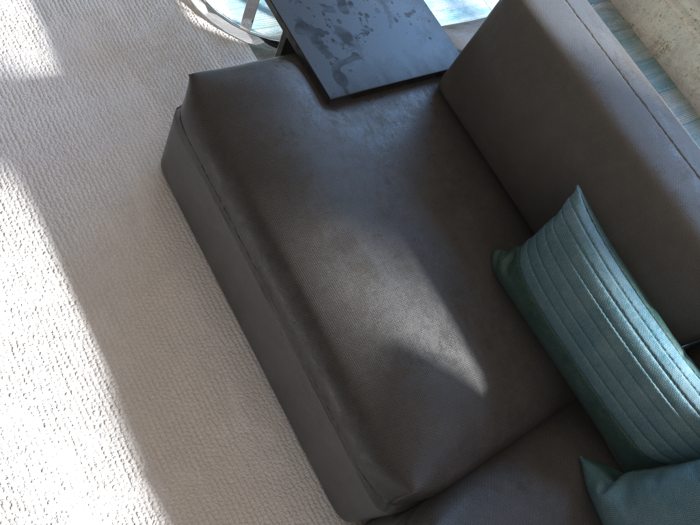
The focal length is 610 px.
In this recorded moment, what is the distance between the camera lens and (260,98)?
127 cm

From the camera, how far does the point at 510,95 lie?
4.19ft

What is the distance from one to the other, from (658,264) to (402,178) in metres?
0.53

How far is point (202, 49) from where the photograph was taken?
69.3 inches

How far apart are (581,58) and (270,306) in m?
0.80

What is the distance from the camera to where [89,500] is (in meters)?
1.19

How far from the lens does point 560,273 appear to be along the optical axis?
1.14 metres

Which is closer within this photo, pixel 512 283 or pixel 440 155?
pixel 512 283

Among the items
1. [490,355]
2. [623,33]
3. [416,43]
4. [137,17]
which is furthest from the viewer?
[623,33]

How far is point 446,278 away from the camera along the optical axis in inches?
48.3

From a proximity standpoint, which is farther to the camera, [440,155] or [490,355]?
[440,155]

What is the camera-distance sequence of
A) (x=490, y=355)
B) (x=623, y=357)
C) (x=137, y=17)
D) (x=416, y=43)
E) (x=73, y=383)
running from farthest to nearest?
(x=137, y=17)
(x=416, y=43)
(x=73, y=383)
(x=490, y=355)
(x=623, y=357)

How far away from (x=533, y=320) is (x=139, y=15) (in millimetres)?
1377

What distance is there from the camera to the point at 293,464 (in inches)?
53.2

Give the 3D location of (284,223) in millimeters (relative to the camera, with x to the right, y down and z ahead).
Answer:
(-129, -76, 1194)

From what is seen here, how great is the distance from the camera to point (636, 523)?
1.03 m

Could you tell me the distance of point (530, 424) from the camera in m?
1.22

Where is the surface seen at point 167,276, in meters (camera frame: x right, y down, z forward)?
(-0.43, 0.03, 1.43)

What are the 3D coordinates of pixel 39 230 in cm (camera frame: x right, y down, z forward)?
(-71, -7, 138)

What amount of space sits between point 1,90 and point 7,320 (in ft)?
1.96

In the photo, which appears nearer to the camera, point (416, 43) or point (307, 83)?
point (307, 83)

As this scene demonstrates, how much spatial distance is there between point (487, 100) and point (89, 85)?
1.02 m

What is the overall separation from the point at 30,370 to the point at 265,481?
0.54 meters
